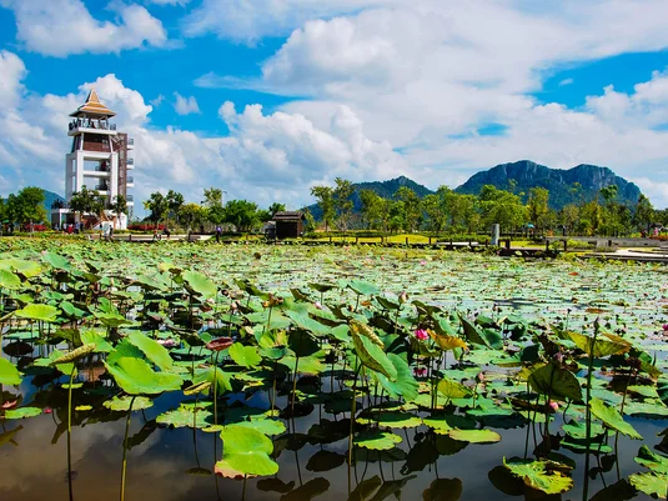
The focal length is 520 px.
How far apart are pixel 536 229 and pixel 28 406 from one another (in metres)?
55.0

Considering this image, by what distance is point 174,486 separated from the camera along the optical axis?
7.10 ft

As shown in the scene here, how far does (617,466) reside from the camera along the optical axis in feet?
8.09

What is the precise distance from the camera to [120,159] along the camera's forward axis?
185ft

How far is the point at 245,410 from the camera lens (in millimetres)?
2801

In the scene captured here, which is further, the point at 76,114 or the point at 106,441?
the point at 76,114

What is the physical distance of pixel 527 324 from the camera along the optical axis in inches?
175

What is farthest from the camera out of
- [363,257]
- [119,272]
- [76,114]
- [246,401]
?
[76,114]

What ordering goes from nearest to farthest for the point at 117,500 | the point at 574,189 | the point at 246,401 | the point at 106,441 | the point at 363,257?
the point at 117,500 → the point at 106,441 → the point at 246,401 → the point at 363,257 → the point at 574,189

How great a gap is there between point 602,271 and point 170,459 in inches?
503

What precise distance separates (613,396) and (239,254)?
51.3 ft

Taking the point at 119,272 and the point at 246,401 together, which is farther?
the point at 119,272

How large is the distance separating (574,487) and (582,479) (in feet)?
0.32

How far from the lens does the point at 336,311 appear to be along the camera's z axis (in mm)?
3250

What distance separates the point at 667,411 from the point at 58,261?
483 cm

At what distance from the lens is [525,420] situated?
2.76m

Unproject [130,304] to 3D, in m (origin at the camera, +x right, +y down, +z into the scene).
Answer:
(-2.44, 0.65, 6.21)

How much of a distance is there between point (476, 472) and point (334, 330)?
3.44 feet

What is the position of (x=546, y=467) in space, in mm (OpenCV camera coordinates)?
(916, 939, 2286)

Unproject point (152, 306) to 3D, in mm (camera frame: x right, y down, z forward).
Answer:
(-1919, 596, 5484)

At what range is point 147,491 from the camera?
2120 millimetres

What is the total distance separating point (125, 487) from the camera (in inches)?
84.5

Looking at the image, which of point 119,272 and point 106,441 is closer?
point 106,441
